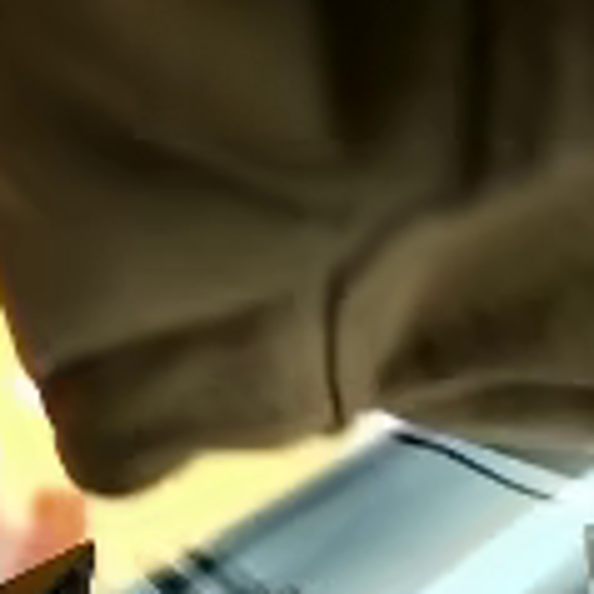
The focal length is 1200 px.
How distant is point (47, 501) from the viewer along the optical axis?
0.182m

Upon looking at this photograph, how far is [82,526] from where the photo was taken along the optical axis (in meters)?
0.191

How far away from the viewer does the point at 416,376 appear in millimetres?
249

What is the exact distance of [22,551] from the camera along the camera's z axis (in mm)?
184

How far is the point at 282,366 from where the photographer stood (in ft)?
0.687

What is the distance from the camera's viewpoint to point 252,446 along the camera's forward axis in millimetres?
214

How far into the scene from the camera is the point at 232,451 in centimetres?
21.0

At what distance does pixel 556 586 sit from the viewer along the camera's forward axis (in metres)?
0.362
